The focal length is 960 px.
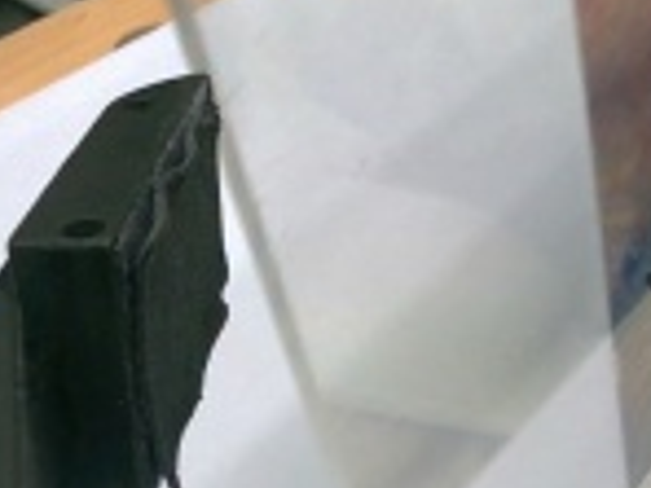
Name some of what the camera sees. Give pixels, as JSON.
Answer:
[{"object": "panel", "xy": [332, 191]}]

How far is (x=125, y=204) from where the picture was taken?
0.269 ft

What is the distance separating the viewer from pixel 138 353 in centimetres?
8.0

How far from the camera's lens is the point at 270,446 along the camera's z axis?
0.332 meters

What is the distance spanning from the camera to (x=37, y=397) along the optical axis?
0.251 ft

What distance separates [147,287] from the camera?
0.266 ft

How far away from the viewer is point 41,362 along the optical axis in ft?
0.263

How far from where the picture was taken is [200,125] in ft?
0.329

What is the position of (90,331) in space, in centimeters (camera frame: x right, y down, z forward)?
(-1.9, 0.7, 7.9)

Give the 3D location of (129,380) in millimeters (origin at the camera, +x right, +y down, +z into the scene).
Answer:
(-16, 11, 81)

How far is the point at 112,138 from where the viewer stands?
0.311ft
